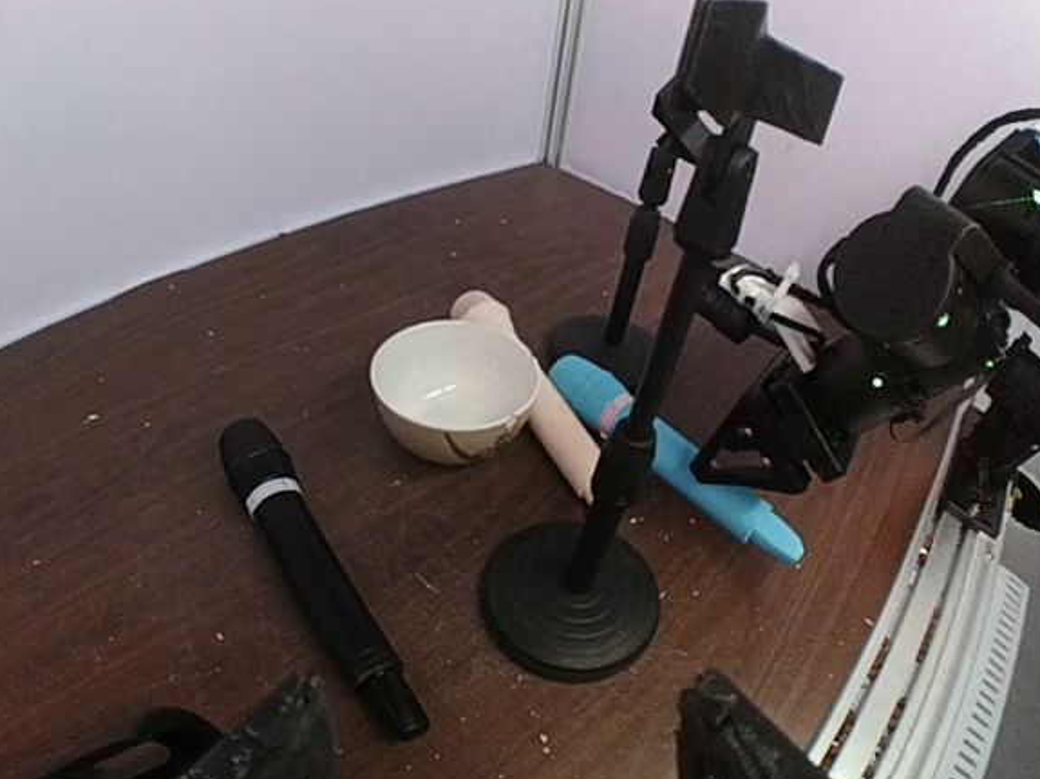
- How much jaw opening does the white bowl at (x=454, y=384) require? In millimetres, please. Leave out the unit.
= 117
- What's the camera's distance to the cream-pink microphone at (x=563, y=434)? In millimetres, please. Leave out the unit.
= 431
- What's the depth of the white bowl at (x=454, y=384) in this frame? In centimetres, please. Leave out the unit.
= 46.2
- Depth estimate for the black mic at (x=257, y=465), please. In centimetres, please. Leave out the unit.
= 36.1
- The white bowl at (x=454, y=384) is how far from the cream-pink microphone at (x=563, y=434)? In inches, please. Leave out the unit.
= 3.7
